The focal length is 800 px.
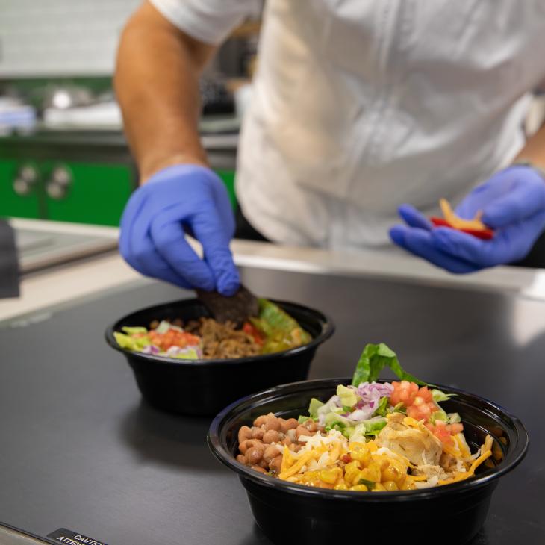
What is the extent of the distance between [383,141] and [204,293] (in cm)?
66

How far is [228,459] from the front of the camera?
64cm

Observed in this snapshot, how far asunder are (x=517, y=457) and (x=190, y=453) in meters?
0.37

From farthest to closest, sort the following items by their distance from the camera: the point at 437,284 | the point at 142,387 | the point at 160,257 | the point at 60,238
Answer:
1. the point at 60,238
2. the point at 437,284
3. the point at 160,257
4. the point at 142,387

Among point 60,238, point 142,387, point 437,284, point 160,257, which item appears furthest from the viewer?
point 60,238

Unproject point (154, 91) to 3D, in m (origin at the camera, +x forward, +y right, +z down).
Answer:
(1.59, -0.23, -0.36)

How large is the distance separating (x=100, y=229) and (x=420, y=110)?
0.86 meters

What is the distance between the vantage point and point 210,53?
5.99 ft

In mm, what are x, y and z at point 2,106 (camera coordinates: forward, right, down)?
(4211, -1422, -875)

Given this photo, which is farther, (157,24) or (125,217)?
(157,24)

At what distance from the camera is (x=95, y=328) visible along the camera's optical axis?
4.27 feet

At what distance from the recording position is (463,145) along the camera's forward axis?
1681mm

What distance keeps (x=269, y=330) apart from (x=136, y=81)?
2.44 ft

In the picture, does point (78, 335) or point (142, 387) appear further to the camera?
point (78, 335)

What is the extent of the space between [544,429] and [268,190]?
1.11m

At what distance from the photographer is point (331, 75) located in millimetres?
1647

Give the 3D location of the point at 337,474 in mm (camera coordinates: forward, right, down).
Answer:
(631, 51, 159)

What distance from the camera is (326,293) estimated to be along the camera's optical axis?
1.46m

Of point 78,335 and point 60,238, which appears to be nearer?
point 78,335

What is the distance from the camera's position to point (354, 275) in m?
1.57

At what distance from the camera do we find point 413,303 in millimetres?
1399

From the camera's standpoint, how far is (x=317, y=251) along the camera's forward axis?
1.77 m

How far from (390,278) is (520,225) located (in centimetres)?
28
